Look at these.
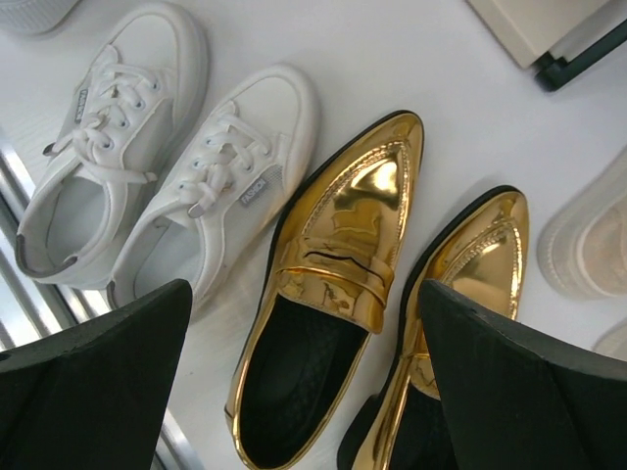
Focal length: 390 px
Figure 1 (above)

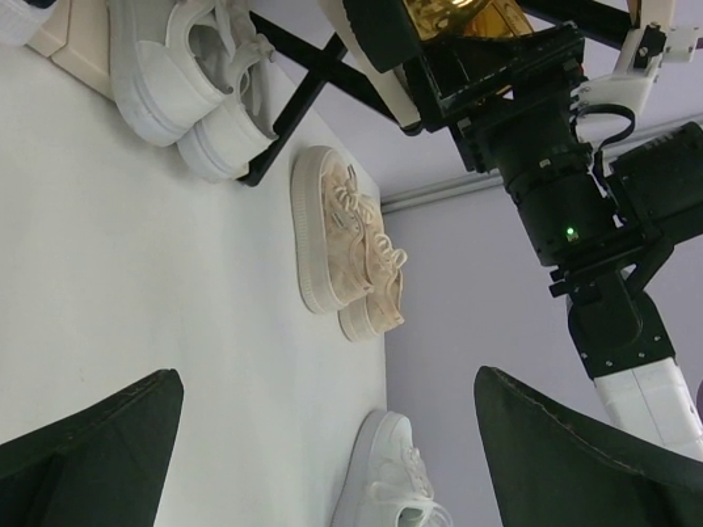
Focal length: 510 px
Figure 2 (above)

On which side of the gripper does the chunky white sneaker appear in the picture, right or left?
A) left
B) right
A
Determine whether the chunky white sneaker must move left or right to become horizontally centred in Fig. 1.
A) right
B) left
A
